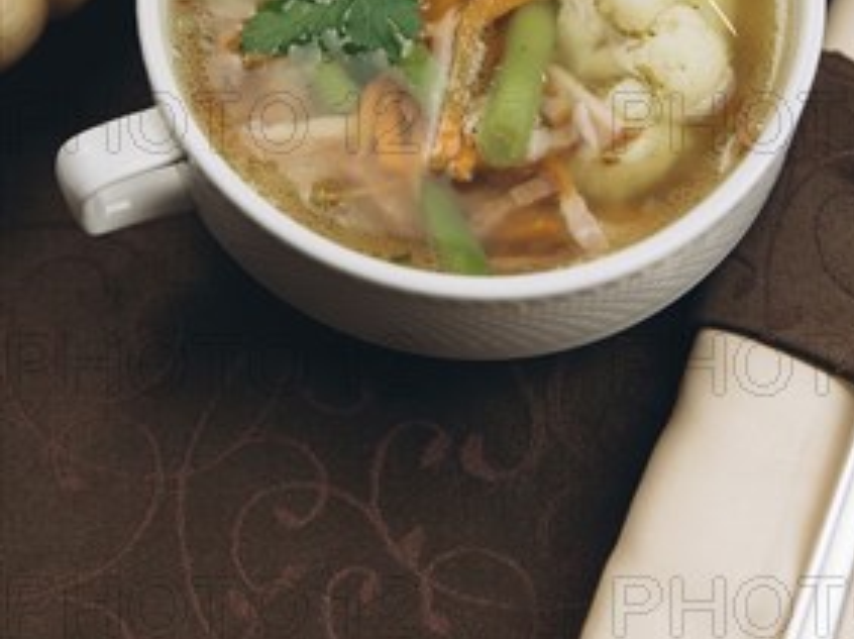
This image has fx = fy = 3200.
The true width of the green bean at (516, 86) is 0.8cm.
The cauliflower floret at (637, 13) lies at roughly 53.5cm from the camera.
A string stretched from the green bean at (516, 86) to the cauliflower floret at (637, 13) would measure 2.4cm.
